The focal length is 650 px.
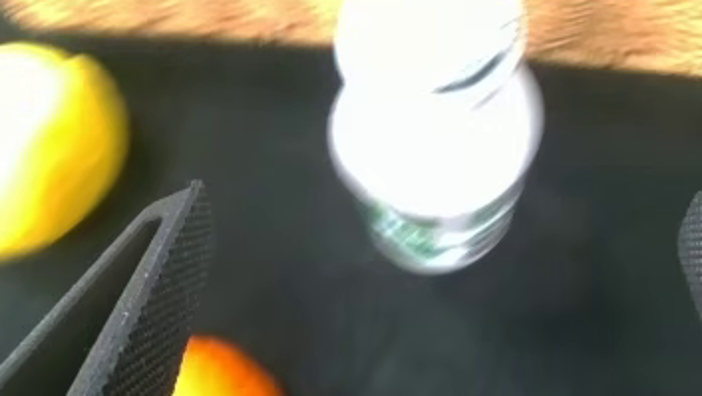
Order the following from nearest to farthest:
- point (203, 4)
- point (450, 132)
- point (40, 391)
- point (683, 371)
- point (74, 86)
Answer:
point (40, 391) → point (450, 132) → point (683, 371) → point (74, 86) → point (203, 4)

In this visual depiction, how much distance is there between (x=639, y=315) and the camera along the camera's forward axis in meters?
0.234

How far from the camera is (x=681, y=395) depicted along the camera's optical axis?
22.4cm

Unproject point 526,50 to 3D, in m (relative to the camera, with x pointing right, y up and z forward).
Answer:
(0.070, 0.058, 0.258)

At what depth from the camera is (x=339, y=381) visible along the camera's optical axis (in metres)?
0.244

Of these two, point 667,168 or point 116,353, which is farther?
point 667,168

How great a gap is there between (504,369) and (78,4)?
227 millimetres

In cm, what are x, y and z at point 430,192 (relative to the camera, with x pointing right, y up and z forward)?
(2.0, 0.1, 15.9)

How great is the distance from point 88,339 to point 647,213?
0.213 metres

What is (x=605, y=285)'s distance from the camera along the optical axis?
0.781ft

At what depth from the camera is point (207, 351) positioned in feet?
0.705

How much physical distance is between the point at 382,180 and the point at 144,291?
0.077 meters

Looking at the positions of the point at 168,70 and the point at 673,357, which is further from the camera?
the point at 168,70

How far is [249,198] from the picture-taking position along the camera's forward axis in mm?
267

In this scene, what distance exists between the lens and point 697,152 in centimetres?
24.5

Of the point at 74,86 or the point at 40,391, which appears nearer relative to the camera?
the point at 40,391

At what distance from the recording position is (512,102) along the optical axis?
141 millimetres

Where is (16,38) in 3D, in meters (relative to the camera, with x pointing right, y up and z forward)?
(-0.147, 0.070, 0.301)

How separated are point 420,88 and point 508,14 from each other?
0.069ft

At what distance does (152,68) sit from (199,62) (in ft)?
0.069

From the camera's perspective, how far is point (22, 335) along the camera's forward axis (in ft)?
0.876

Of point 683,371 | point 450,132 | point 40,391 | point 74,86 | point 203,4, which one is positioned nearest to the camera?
point 40,391

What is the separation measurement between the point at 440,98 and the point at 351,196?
0.140 meters
